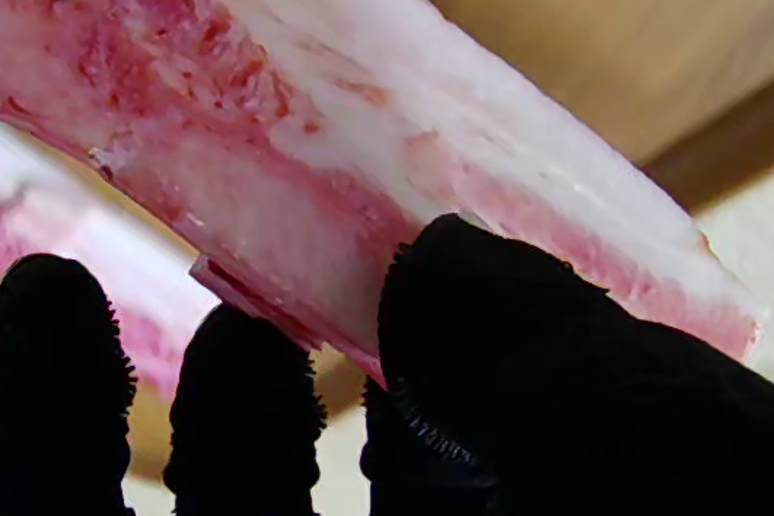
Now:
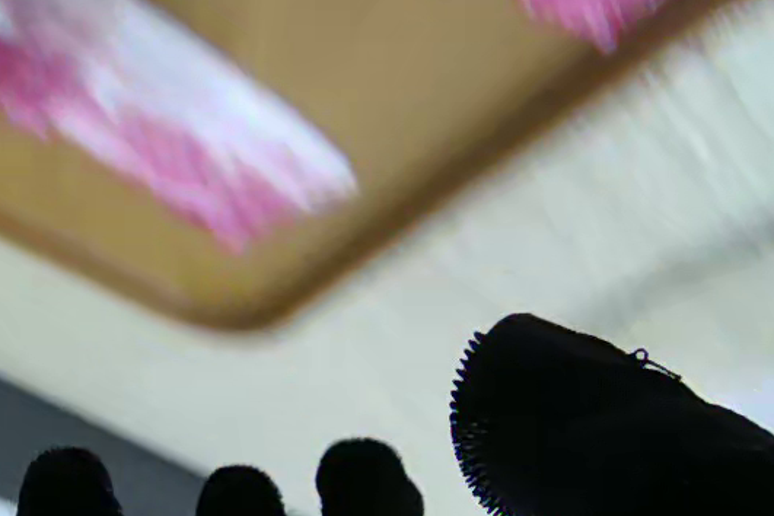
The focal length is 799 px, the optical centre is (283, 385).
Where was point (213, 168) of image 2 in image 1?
[167, 339]
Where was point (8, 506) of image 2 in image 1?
out of view
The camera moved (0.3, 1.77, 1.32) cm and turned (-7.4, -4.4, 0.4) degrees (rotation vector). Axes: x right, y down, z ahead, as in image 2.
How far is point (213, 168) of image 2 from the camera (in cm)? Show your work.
Match in image 1: (167, 339)
Lens distortion: small
Corrected for the turn = (167, 339) rotated by (7.4, 4.4, -0.4) degrees = (227, 235)
Disparity in y = 235 - 168 = 67 px
Pixels from centre = 235 - 385 = -150 px
Depth = (focal length * move down - pixels from centre * move ahead) / disparity = (799 * 1.77 - (-150) * 1.32) / 67 = (1414.23 - (-198)) / 67 = 1612.23 / 67 = 24.1 cm
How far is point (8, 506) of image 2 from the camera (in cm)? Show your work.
Match in image 1: out of view, so can't triangulate
Depth by eye ~ 44.1 cm
